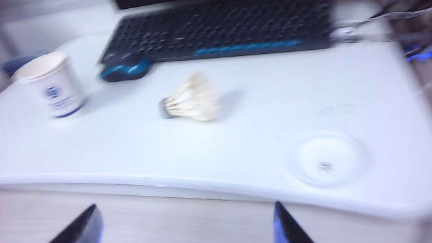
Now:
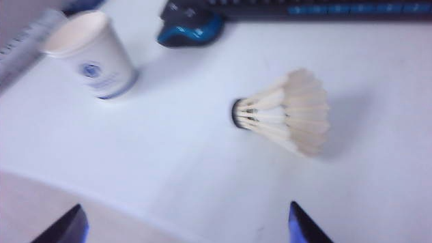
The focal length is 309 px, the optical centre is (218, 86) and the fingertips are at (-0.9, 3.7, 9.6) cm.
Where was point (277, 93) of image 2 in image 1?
[187, 91]
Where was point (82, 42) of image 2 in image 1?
[47, 69]
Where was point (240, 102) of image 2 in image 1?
[166, 100]
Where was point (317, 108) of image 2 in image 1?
[213, 97]
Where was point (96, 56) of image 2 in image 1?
[57, 81]
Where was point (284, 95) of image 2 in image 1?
[193, 93]
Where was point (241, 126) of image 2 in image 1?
[169, 113]
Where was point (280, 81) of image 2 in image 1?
[187, 83]
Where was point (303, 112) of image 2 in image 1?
[205, 100]
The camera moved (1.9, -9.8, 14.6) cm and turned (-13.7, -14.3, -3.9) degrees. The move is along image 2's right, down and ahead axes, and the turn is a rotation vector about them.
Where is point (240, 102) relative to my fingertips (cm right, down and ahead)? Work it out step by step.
Same point in image 1: (166, 100)
Lens distortion: small
With the camera's turn undone = (166, 100) rotated by (13.7, 14.3, 3.9) degrees = (245, 24)
Shift in y = 24 - 102 = -78 px
Pixels from centre = 24 - 86 = -62 px
Depth = (focal length × move down - pixels from centre × move ahead) / shift = (309 × (-9.8) - (-62) × 14.6) / (-78) = (-3028.2 - (-905.2)) / (-78) = -2123 / (-78) = 27.2 cm
Right of the camera = (x - centre x) × depth / focal length = (240 - 218) × 27.2 / 309 = 1.9 cm
Down from the camera = (y - centre y) × depth / focal length = (102 - 86) × 27.2 / 309 = 1.4 cm
Offset = (right, down, depth) - fingertips = (1.9, 1.4, 27.2) - (-0.9, 3.7, 9.6) = (2.8, -2.3, 17.6) cm
Between the fingers? no
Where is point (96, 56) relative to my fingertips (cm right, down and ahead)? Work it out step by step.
Same point in image 1: (57, 81)
Lens distortion: small
With the camera's turn undone = (57, 81) rotated by (13.7, 14.3, 3.9) degrees = (145, 1)
Shift in y = 1 - 56 = -55 px
Pixels from centre = 1 - 86 = -85 px
Depth = (focal length × move down - pixels from centre × move ahead) / shift = (309 × (-9.8) - (-85) × 14.6) / (-55) = (-3028.2 - (-1241)) / (-55) = -1787.2 / (-55) = 32.5 cm
Right of the camera = (x - centre x) × depth / focal length = (96 - 218) × 32.5 / 309 = -12.8 cm
Down from the camera = (y - centre y) × depth / focal length = (56 - 86) × 32.5 / 309 = -3.2 cm
Offset = (right, down, depth) - fingertips = (-12.8, -3.2, 32.5) - (-0.9, 3.7, 9.6) = (-11.9, -6.9, 22.9) cm
Between the fingers? no
